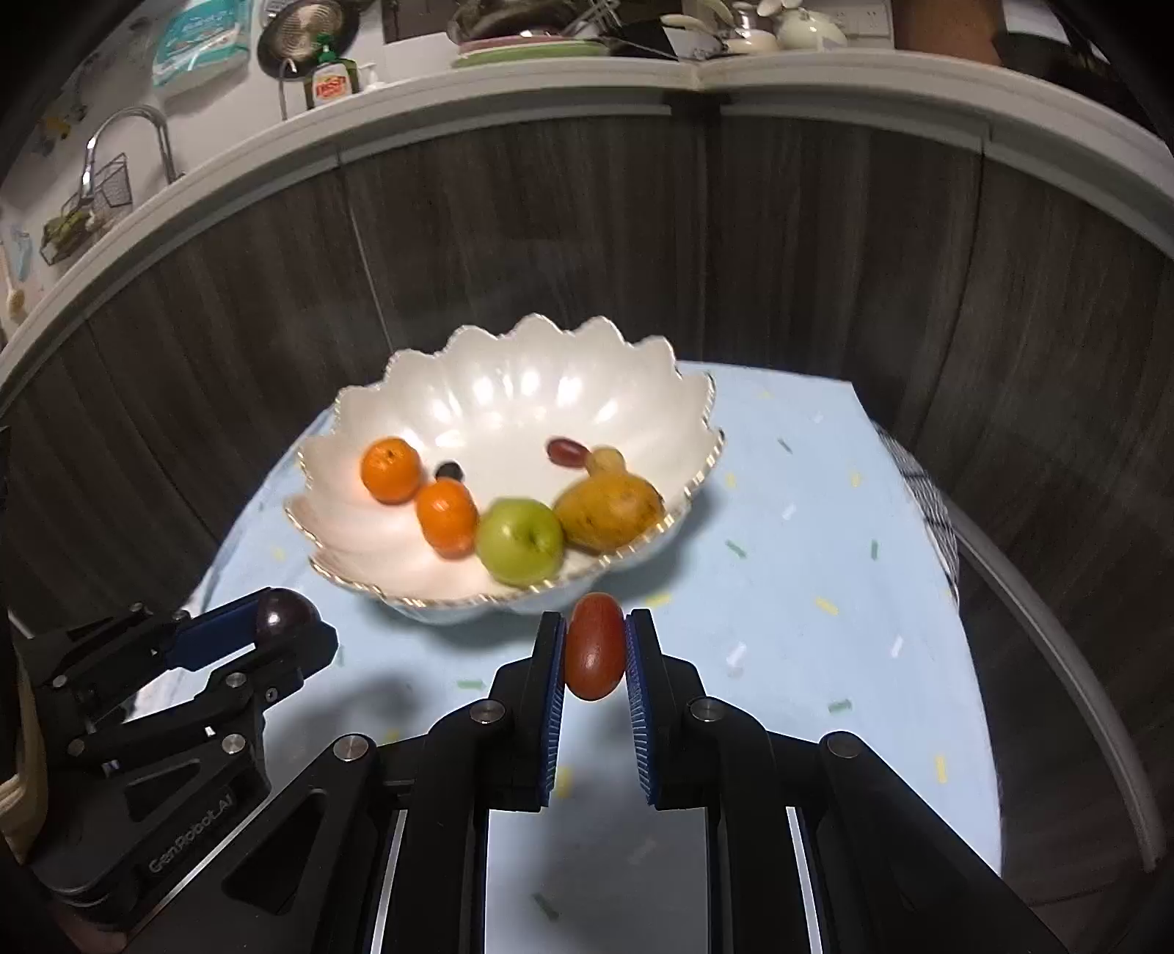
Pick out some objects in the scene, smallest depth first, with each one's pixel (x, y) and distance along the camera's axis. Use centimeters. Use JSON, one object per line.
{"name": "green apple", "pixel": [519, 541], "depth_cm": 22.6}
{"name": "yellow mango", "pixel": [604, 511], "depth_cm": 22.7}
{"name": "white scalloped bowl", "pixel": [490, 404], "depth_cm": 36.7}

